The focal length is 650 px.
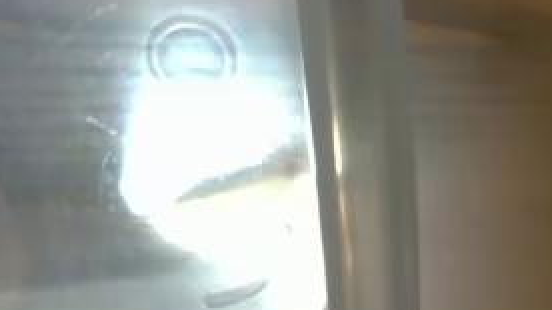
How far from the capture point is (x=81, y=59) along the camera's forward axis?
159 millimetres

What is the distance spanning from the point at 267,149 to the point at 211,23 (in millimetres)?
35

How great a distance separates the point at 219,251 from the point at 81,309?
0.158ft

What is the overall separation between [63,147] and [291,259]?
0.218 ft

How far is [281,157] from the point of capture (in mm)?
168

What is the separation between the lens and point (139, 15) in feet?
0.50

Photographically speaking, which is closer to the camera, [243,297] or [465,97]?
[465,97]

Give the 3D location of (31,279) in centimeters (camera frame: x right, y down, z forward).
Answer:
(-6.9, 3.6, 19.6)

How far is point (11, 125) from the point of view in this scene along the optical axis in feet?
0.56

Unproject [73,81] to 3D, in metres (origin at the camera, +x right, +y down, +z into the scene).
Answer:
(-0.047, -0.017, 0.163)

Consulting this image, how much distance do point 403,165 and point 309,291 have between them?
0.05 metres

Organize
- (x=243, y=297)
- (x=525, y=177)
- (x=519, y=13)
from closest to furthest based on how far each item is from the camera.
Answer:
(x=519, y=13), (x=525, y=177), (x=243, y=297)

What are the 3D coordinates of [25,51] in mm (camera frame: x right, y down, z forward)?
(-56, -23, 158)

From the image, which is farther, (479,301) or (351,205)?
(479,301)

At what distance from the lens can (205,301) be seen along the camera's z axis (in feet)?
0.64

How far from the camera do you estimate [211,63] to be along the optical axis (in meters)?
0.16

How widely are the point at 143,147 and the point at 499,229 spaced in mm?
100

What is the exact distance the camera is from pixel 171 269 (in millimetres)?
190

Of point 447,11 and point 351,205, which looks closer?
point 447,11

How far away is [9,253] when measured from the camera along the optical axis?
0.19 m

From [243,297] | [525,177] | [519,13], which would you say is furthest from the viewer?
[243,297]

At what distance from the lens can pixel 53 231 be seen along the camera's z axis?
18.6 cm

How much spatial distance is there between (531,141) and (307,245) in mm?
67
